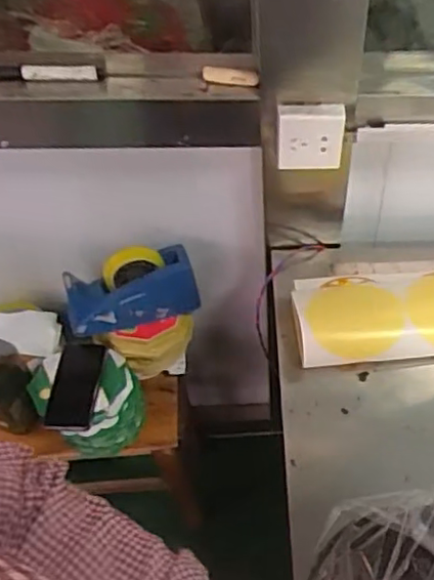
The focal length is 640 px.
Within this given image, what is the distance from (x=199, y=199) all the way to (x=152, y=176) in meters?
0.080

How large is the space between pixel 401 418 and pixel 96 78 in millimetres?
593

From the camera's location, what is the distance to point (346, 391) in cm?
89.0

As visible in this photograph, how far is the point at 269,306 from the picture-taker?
3.332 ft

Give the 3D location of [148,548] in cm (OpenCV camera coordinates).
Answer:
(-4.4, 16.6, 40.5)

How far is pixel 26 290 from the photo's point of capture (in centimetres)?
121.2

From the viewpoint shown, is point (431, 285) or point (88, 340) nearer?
point (431, 285)

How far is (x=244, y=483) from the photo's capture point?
1.521 m

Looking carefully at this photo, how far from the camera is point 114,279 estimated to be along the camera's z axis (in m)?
1.081

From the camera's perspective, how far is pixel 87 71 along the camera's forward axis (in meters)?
0.903

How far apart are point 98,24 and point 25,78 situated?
4.554ft

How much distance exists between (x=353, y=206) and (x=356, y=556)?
0.649 metres

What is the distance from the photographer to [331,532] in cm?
54.5

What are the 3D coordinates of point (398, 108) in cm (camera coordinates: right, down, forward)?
(24.5, -23.9, 87.1)

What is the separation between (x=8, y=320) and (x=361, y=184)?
0.632 m

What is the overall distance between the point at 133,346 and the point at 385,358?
0.434 meters

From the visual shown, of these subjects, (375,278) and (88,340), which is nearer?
(375,278)

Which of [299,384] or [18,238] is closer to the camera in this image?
[299,384]

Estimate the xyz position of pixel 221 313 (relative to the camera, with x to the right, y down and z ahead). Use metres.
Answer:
(0.012, 0.049, 1.257)

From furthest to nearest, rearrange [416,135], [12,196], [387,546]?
[12,196]
[416,135]
[387,546]

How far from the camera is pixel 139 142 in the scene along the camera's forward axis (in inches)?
36.68

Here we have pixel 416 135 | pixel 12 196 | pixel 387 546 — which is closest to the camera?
pixel 387 546

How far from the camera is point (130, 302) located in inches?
42.93
